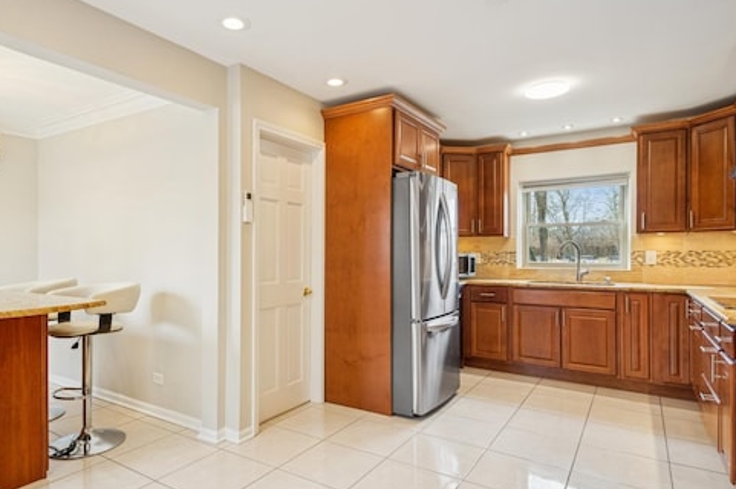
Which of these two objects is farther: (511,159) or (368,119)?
(511,159)

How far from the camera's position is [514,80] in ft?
11.1

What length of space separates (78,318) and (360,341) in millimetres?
2406

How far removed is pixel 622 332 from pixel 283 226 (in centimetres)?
310

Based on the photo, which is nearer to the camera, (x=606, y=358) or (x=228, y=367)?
(x=228, y=367)

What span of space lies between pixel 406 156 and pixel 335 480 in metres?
2.34

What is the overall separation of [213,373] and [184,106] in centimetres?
179

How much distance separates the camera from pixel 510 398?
3.95 metres

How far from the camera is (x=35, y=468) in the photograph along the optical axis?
7.34 feet

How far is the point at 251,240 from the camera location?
298 cm

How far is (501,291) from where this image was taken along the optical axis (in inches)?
183

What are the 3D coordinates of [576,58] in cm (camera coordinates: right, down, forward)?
(131, -118, 306)

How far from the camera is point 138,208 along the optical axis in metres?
3.43

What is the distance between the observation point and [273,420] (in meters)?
3.25

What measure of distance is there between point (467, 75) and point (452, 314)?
1.86 metres

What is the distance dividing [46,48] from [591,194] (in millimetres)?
4824

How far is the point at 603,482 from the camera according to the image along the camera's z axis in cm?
254

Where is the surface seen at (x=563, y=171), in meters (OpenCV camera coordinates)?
(2.02, -0.75, 4.98)

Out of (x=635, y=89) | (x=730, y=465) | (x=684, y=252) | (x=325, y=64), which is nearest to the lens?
(x=730, y=465)

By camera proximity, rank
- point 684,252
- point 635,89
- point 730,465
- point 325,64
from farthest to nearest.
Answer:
point 684,252 > point 635,89 > point 325,64 > point 730,465

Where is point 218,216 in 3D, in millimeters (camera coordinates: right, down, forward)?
(-978, -182, 2848)

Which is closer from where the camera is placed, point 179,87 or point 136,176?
point 179,87

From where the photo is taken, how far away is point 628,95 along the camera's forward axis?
12.4 feet
